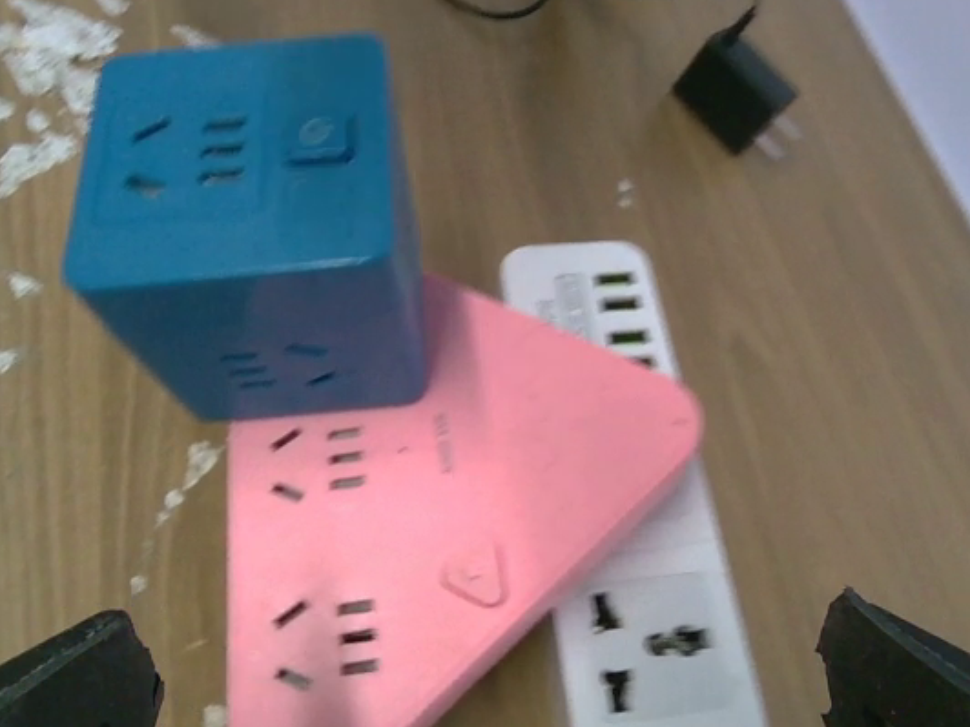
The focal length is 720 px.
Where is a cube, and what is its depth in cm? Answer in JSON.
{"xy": [245, 212], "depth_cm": 12.6}
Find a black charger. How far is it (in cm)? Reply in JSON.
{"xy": [739, 95], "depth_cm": 34.1}
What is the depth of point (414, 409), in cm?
17.5
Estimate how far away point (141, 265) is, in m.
0.122
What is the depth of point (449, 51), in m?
0.312
